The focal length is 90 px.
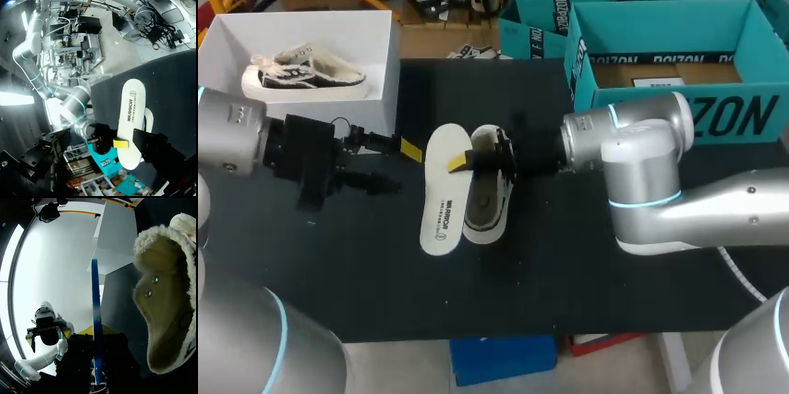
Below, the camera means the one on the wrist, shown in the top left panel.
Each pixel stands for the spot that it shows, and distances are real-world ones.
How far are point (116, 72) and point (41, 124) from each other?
4736mm

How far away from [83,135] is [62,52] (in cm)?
217.1

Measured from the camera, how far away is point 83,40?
1703 mm

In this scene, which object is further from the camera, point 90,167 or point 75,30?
point 90,167

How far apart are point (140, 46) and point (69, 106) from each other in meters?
1.044

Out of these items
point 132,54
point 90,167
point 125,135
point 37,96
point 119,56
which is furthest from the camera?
point 37,96

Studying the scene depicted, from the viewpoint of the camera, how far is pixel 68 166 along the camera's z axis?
2945mm

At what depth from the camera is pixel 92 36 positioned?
1652 mm

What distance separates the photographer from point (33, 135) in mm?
2801

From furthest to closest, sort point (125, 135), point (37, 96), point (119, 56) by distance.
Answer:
point (37, 96), point (119, 56), point (125, 135)

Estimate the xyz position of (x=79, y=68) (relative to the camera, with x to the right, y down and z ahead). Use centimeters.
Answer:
(-76.3, -116.8, 326.9)

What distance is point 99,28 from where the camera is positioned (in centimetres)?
156.6

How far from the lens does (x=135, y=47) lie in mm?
983

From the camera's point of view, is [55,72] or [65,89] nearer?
[65,89]

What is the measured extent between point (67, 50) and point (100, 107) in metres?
1.832

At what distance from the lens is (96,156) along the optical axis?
0.687 meters

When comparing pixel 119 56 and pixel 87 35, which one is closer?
pixel 119 56

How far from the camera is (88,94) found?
1.342 ft

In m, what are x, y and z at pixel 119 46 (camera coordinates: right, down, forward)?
(0.362, -0.877, 1.254)

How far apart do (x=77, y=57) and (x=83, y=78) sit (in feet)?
3.867

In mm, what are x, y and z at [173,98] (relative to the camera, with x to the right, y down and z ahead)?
(211, 0, 174)

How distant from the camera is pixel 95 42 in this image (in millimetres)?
1682

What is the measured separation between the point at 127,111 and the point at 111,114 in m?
0.342
